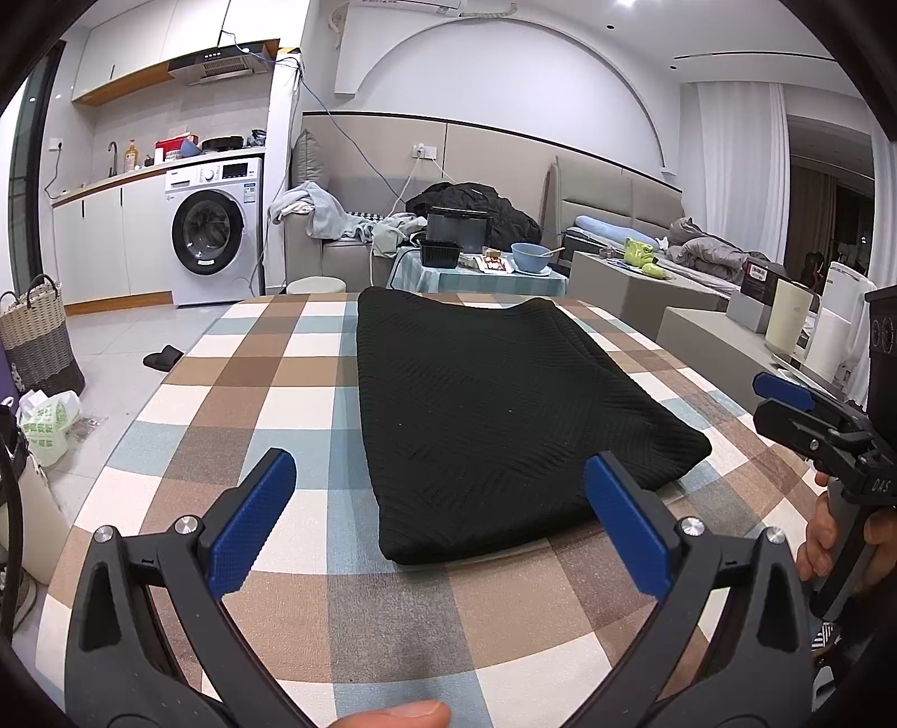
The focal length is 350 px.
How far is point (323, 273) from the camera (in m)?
1.662
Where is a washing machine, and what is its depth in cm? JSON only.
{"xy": [213, 200], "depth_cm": 145.6}
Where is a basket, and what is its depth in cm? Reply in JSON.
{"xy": [437, 253], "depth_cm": 123.6}
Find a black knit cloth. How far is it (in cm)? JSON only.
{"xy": [487, 410], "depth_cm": 28.7}
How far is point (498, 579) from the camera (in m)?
0.157
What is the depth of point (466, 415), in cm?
27.7
